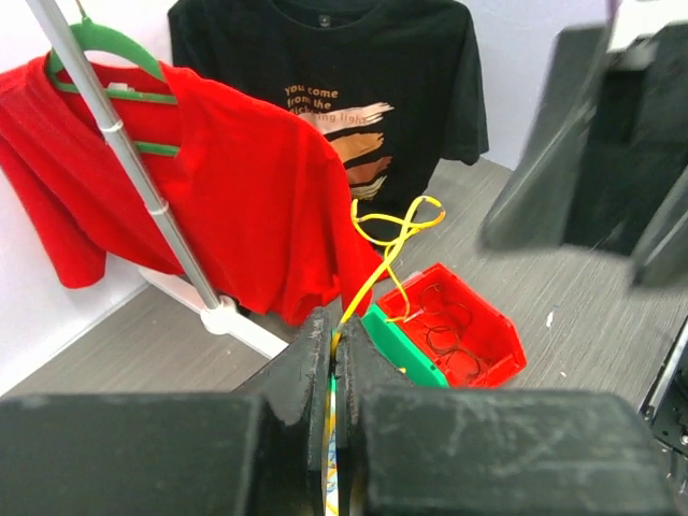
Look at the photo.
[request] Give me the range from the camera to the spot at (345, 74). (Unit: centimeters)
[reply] around 66.2 cm
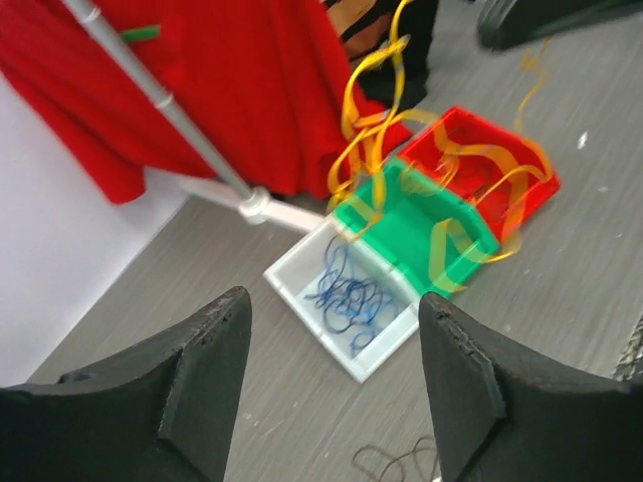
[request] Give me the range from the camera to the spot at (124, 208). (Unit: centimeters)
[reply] around 74.2 cm
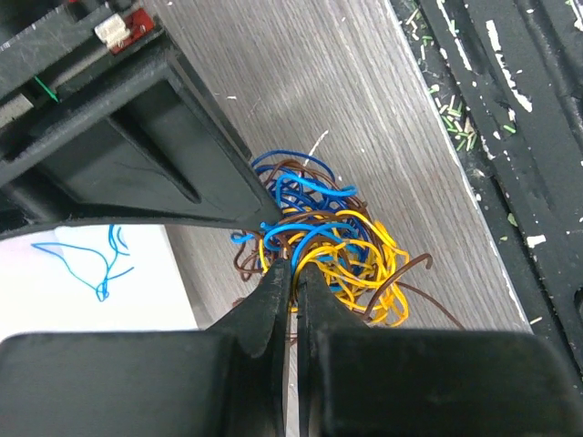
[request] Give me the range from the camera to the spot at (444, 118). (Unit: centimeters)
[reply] around 21.7 cm
